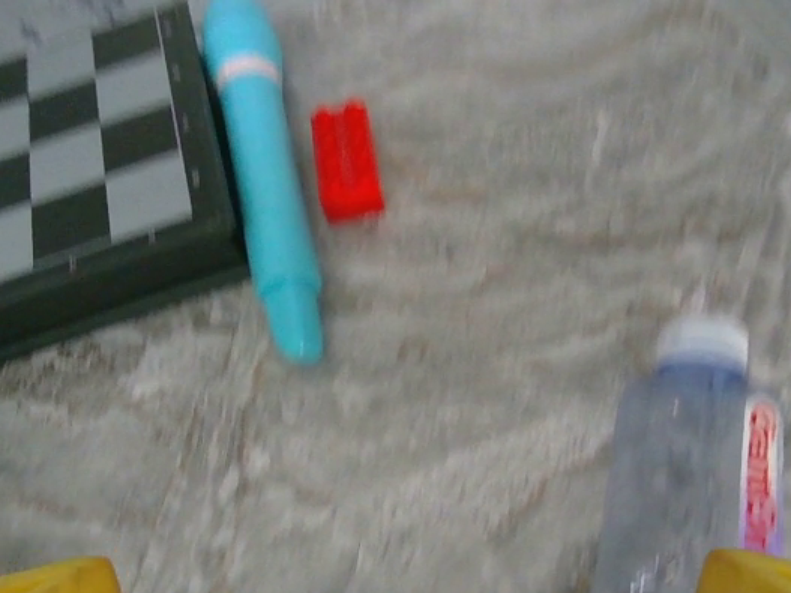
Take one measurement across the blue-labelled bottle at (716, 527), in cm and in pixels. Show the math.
True size ~ 6.4 cm
Edges: (604, 510), (780, 537)
Apparent size = sqrt((780 - 604)**2 + (537 - 510)**2) = 178 px
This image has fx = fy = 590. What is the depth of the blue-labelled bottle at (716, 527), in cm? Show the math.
Distance = focal length * true size / apparent size = 590 * 6.4 / 178 = 21.2 cm
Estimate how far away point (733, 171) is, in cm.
29.2
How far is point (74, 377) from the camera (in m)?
0.297
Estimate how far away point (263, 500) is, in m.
0.258
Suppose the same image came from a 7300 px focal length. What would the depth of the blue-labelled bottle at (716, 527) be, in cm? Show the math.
Distance = focal length * true size / apparent size = 7300 * 6.4 / 178 = 262.5 cm
